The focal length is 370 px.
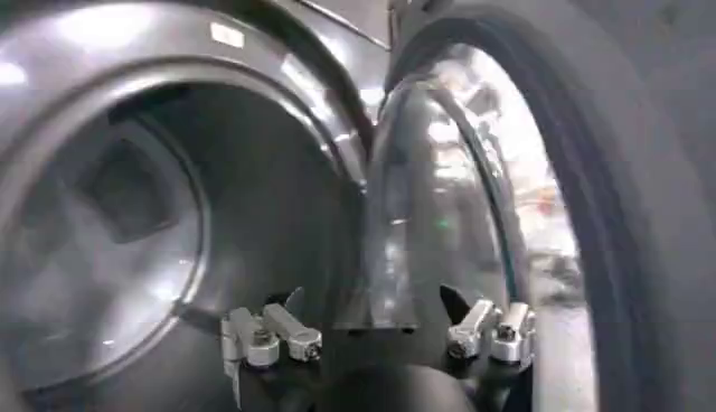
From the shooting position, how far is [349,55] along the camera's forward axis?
0.51 metres

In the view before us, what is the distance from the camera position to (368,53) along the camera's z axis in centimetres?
54.4
